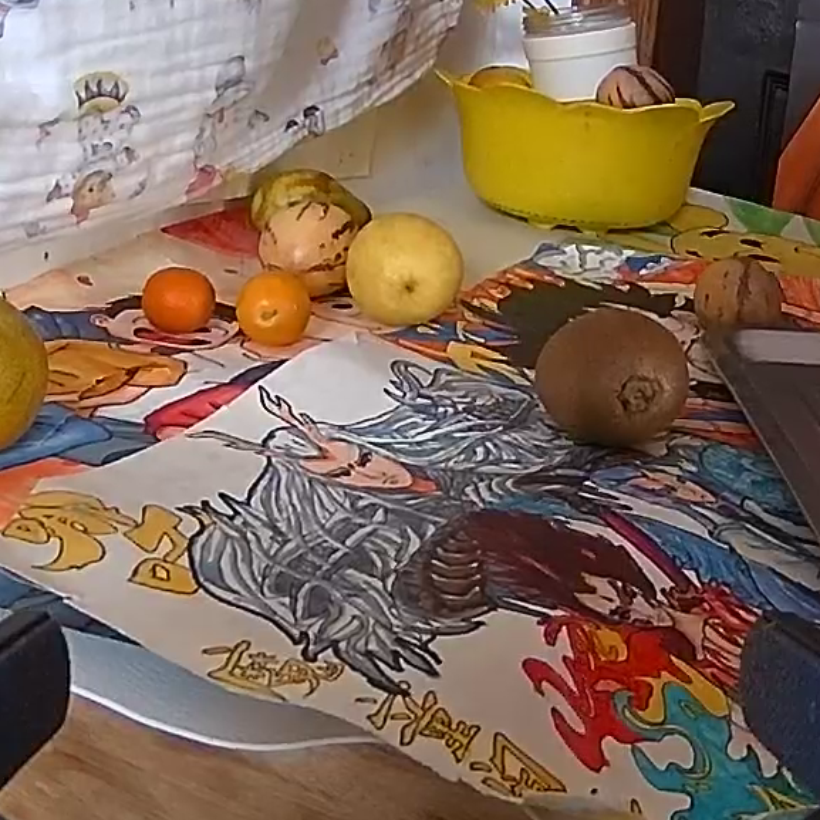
Input: To centre the brown round fruit near (611, 370) by trimming the frame, which side should I trim, right or left?
(A) left (B) right
Output: (A)
Input: Which way should a virtual pan shift the view, left or right, so that the brown round fruit near (611, 370) drifts toward the centre?
(A) left (B) right
Output: (B)
